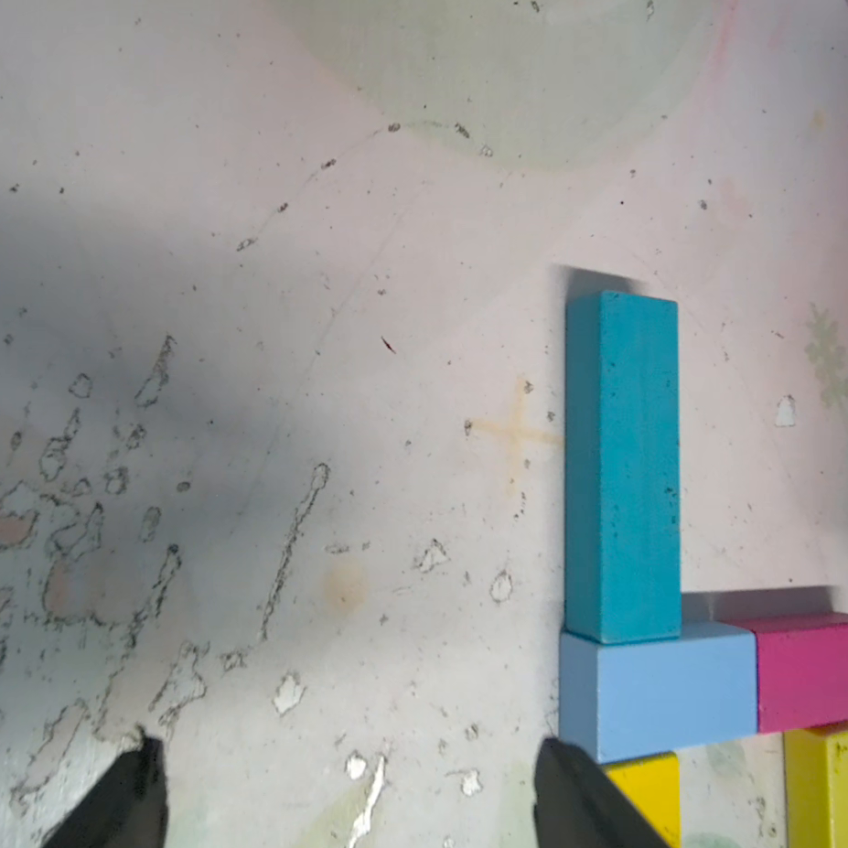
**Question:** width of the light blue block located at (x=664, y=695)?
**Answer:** 3 centimetres

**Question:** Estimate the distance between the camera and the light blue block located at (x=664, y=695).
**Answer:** 17 centimetres

